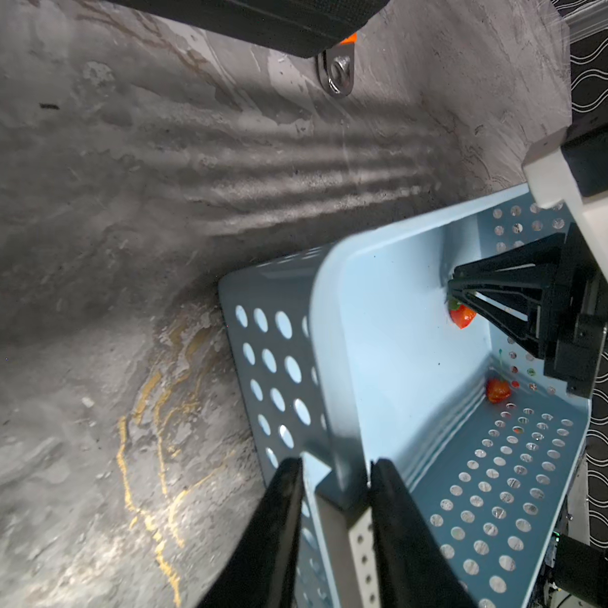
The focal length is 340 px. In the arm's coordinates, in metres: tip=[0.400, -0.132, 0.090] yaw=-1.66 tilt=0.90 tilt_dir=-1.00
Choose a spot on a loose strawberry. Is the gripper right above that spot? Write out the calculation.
Loose strawberry: at (497, 390)
Spot straight below the gripper: (334, 481)
Error right in the image ≈ 0.279 m
Error up in the image ≈ -0.034 m, ignoring height (the point only appears above the landing spot because of the viewpoint)
Image right, in the arm's axes = (cos(yaw), sin(yaw)) = (cos(-1.66), sin(-1.66)) = (-0.089, -0.996)
Image up, in the arm's axes = (-sin(yaw), cos(yaw)) = (0.996, -0.089)
Move = error right × image right + error up × image up = 0.279 × (-0.089, -0.996) + (-0.034) × (0.996, -0.089) = (-0.059, -0.275) m
Goal = tip + move = (0.400, -0.132) + (-0.059, -0.275) = (0.341, -0.407) m
Distance to move = √((-0.059)² + (-0.275)²) = 0.281 m
Lined up (within 0.02 m)? 0.281 ≥ 0.02, so no
